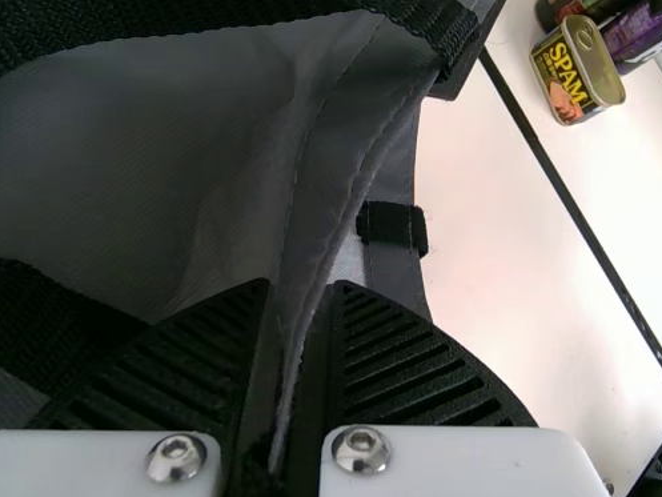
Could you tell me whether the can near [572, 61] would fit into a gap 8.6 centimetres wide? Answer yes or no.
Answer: Yes
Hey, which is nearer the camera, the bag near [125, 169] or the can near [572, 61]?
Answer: bag
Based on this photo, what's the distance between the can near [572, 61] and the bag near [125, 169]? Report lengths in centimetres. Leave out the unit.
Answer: 41
